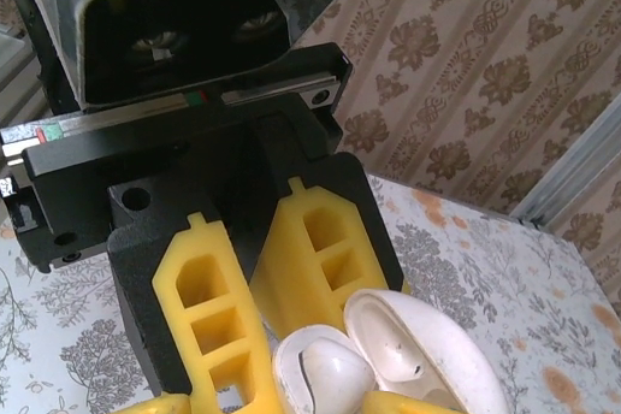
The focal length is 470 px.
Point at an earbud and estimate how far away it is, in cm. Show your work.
Position in the image: (335, 383)
Opposite edges: (309, 391), (373, 377)
Size in the image = √((373 − 309)² + (391 − 377)²) = 66 px
Actual size ≈ 1.4 cm
Depth = focal length × actual size / size in the image = 470 × 1.4 / 66 = 10.0 cm
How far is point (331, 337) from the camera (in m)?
0.107
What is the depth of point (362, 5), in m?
0.577
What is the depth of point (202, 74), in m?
0.098
